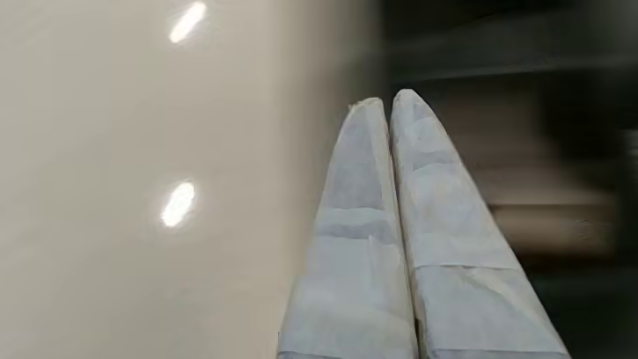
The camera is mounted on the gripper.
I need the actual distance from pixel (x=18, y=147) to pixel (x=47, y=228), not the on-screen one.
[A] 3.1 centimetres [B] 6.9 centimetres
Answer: B
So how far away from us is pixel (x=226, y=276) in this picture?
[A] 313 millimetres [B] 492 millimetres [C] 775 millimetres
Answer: A
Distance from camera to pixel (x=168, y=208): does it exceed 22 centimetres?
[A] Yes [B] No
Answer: A
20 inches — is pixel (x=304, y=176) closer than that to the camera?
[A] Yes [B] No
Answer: A
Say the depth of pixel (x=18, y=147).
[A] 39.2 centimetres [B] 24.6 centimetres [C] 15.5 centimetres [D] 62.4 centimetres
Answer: A
